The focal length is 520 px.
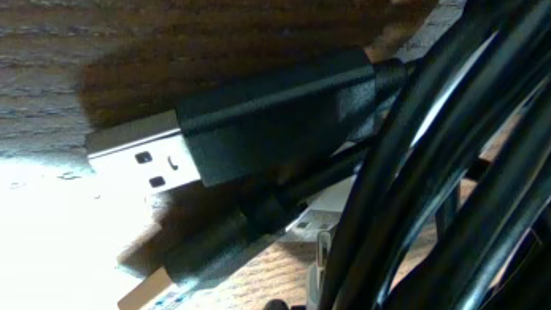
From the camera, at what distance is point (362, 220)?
7.7 cm

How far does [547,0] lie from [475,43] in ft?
0.034

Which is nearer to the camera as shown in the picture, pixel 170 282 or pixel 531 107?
pixel 531 107

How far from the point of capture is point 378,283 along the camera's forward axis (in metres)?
0.074

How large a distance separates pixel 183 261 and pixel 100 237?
14 mm

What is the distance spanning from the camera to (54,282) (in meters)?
0.091

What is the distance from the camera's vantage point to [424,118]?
0.242 feet

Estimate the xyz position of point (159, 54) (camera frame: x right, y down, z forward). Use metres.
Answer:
(-0.015, -0.013, 0.069)

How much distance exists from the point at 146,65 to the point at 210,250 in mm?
36

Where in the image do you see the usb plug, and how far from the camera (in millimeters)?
(145, 159), 72 millimeters

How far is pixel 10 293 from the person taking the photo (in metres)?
0.088

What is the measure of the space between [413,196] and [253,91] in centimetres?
2.7

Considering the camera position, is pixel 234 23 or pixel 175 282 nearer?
pixel 234 23

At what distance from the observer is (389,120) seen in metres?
0.075

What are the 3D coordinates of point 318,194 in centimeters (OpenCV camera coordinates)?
(0.8, 0.7, 8.8)

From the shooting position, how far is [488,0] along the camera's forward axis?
0.235 feet

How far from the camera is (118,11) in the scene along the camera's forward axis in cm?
6.2
